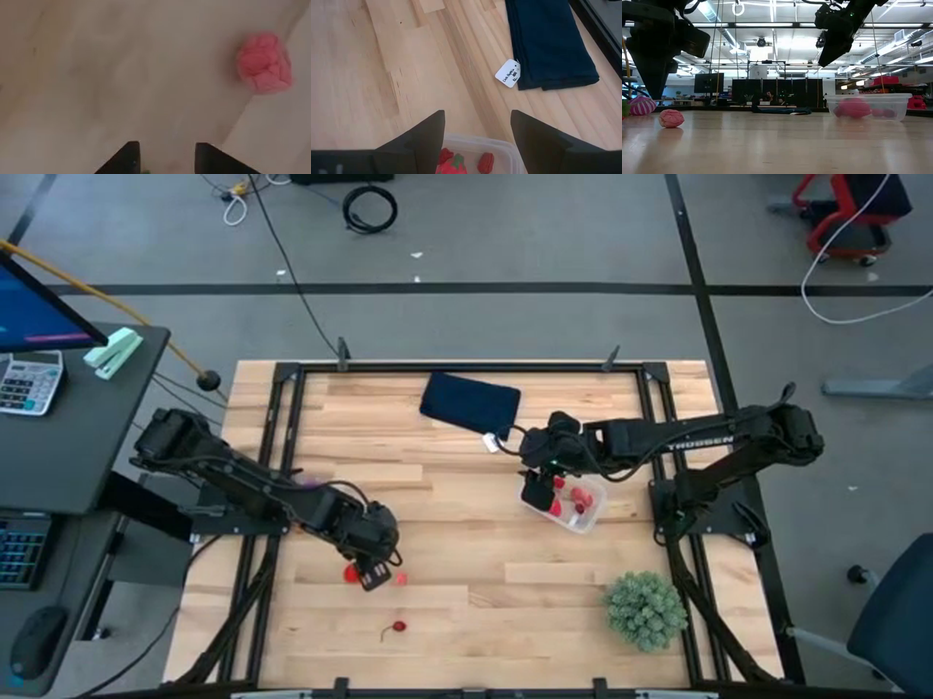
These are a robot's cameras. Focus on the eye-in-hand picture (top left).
Wider than 0.015 m? I mean the pink raspberry at [264, 62].
yes
What's the depth of the pink raspberry at [264, 62] in this frame?
Approximately 0.144 m.
